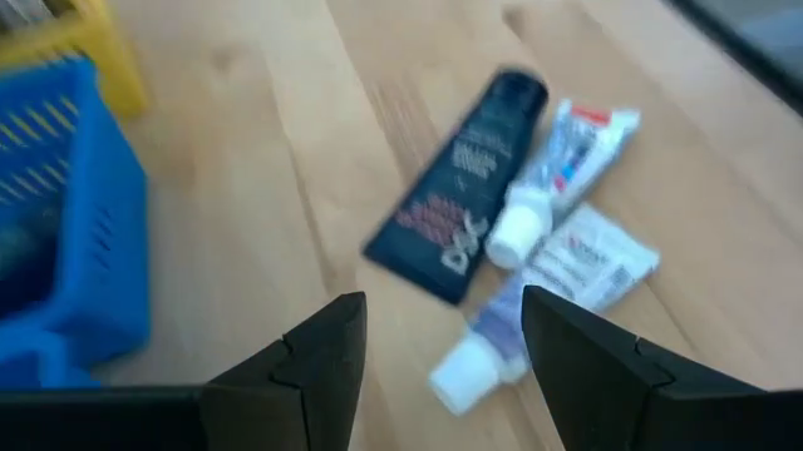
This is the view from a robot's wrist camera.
Suppose the dark tube at (424,244) stays put and the white toothpaste tube at (579,152) gets nudged away from it. Seen from the camera, does the white toothpaste tube at (579,152) slide left or right?
(A) left
(B) right
Answer: B
If a robot correctly reported which side of the white toothpaste tube at (579,152) the dark tube at (424,244) is on, what did it report, left or right?
(A) right
(B) left
Answer: B
